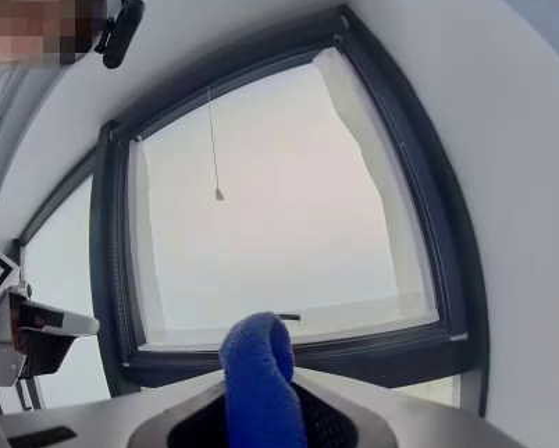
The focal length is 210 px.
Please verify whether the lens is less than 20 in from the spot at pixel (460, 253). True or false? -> True.
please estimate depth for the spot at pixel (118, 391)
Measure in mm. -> 387 mm.
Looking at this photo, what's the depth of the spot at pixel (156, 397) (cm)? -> 5.5 cm.
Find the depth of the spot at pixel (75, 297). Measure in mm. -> 674 mm.
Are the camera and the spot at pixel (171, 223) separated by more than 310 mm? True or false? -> True.
